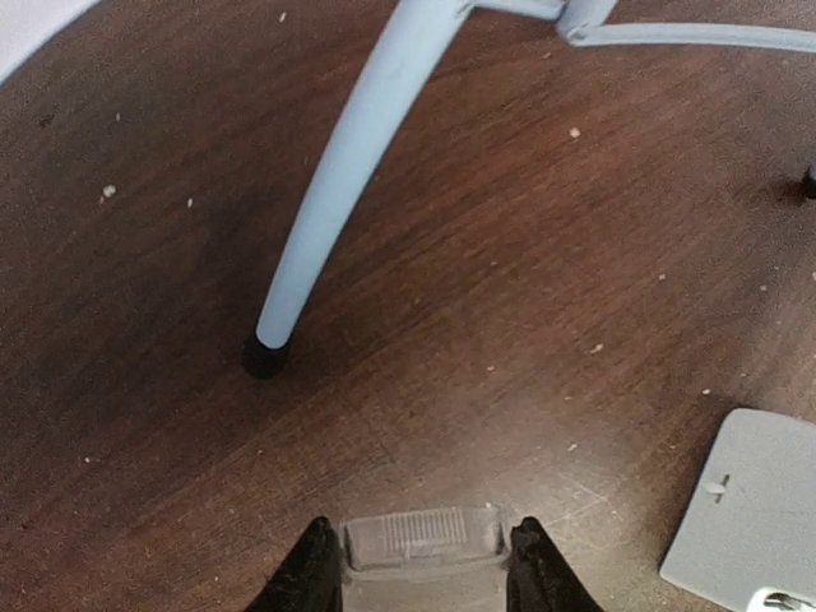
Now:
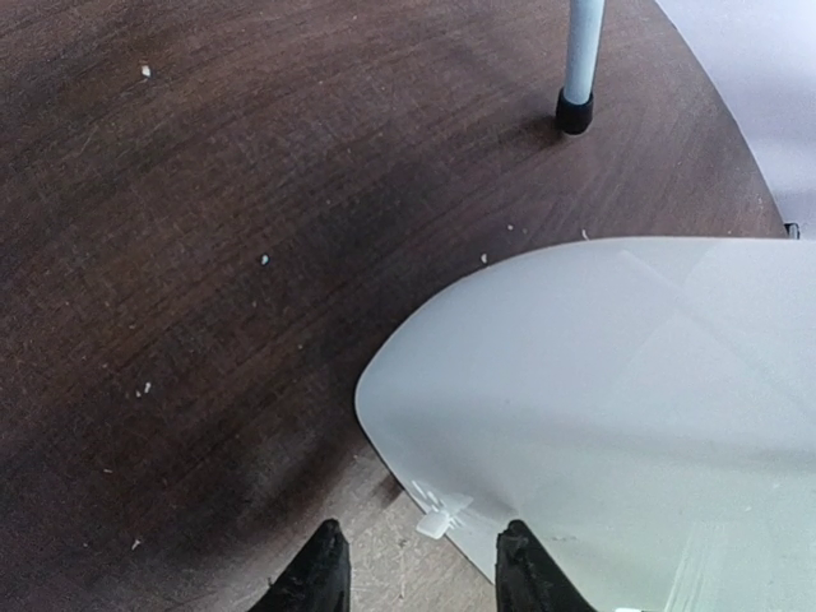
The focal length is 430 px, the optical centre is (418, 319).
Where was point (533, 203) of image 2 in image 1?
[787, 252]
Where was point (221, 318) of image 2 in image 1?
[640, 310]
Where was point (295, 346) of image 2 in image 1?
[674, 331]
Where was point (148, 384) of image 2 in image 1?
[599, 345]
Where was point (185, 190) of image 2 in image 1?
[617, 226]
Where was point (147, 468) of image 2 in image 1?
[591, 398]
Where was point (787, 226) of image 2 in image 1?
out of view
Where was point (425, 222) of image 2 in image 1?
[735, 262]
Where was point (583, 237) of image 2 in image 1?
[813, 278]
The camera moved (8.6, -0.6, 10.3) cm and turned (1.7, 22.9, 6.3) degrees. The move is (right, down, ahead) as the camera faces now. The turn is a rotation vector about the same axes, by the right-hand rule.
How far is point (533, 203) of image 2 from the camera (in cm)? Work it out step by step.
In image 1: (787, 252)
Lens distortion: too large to triangulate
Depth ≈ 18.7 cm
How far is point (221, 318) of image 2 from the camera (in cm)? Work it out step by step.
In image 1: (640, 310)
Lens distortion: too large to triangulate
Depth ≈ 12.2 cm
